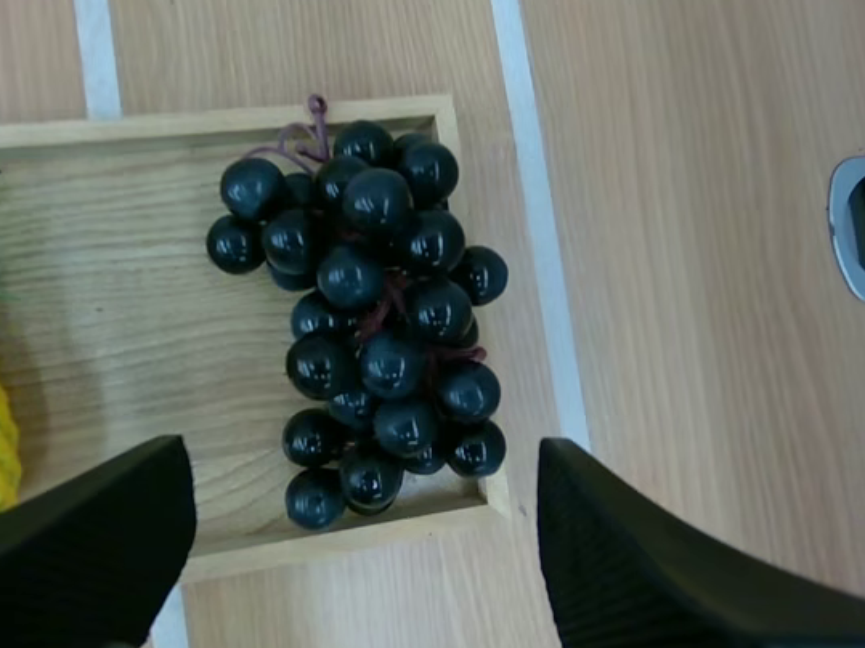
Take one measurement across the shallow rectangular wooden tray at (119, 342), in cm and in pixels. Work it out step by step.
Real span ≈ 16.0 cm
Opposite edges: (168, 116), (262, 567)
Apparent span = √((262 - 168)² + (567 - 116)²) = 461 px
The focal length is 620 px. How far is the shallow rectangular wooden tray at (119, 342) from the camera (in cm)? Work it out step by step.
Distance from the camera = focal length · real span / apparent span = 620 · 16.0 / 461 = 21.5 cm
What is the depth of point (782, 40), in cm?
28.5
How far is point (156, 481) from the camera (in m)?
0.104
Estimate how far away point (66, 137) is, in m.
0.212
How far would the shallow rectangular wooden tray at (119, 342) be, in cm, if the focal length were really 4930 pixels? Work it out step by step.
Distance from the camera = focal length · real span / apparent span = 4930 · 16.0 / 461 = 171.1 cm
